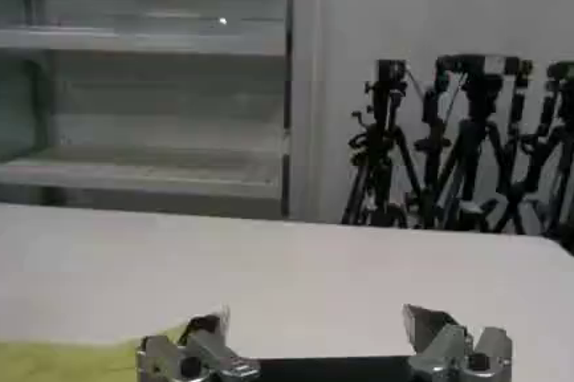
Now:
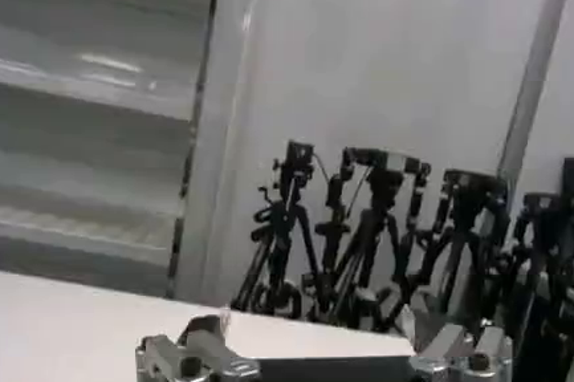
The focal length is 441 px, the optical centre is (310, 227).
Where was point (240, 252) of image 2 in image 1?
[343, 178]
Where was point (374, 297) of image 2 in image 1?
[480, 209]
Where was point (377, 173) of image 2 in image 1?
[472, 80]
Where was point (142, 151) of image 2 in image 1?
[235, 95]
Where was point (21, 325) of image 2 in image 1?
[186, 253]
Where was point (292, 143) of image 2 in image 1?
[382, 62]
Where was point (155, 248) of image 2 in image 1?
[266, 184]
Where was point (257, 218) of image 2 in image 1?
[353, 144]
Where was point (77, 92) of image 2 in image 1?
[175, 46]
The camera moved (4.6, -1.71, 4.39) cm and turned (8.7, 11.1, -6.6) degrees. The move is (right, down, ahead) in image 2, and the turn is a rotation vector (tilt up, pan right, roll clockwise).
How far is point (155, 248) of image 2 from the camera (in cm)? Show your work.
In image 1: (266, 184)
Lens distortion: small
Corrected for the turn = (266, 184) rotated by (-8.7, -11.1, 6.6) degrees = (179, 241)
Shift in x = 179 - 155 = 24 px
Pixels from centre = 179 - 310 = -131 px
Depth = (focal length * move right - pixels from centre * move ahead) / shift = (441 * 4.6 - (-131) * 4.39) / 24 = (2028.6 - (-575.09)) / 24 = 2603.69 / 24 = 108.5 cm
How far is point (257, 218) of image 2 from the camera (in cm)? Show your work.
In image 1: (353, 144)
Lens distortion: small
Corrected for the turn = (353, 144) rotated by (-8.7, -11.1, 6.6) degrees = (273, 213)
Shift in x = 273 - 257 = 16 px
Pixels from centre = 273 - 310 = -37 px
Depth = (focal length * move right - pixels from centre * move ahead) / shift = (441 * 4.6 - (-37) * 4.39) / 16 = (2028.6 - (-162.43)) / 16 = 2191.03 / 16 = 136.9 cm
